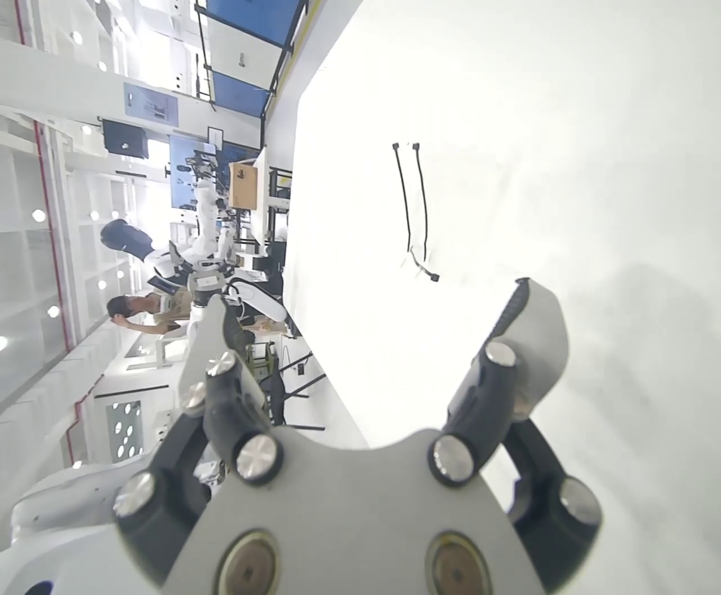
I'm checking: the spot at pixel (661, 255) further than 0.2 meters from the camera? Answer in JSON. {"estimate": false}
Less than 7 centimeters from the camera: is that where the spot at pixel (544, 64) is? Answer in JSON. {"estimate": false}
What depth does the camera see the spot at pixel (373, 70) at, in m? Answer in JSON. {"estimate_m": 0.329}
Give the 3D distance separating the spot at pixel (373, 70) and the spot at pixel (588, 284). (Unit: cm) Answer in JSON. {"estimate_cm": 36.0}
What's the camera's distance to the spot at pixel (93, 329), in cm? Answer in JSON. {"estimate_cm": 399.8}
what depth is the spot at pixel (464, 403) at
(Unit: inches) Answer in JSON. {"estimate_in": 2.8}
